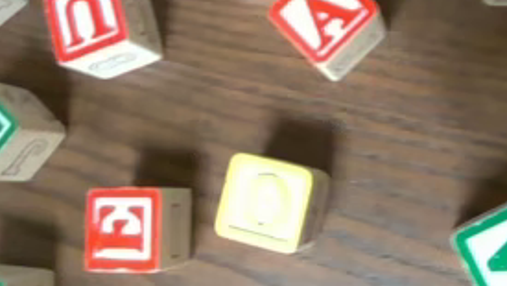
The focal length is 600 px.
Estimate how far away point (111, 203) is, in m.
0.218
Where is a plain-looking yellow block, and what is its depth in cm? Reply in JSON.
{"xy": [275, 190], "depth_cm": 20.7}
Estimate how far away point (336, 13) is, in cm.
20.8
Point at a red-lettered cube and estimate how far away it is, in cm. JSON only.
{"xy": [139, 214], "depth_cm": 21.6}
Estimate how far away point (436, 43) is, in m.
0.231
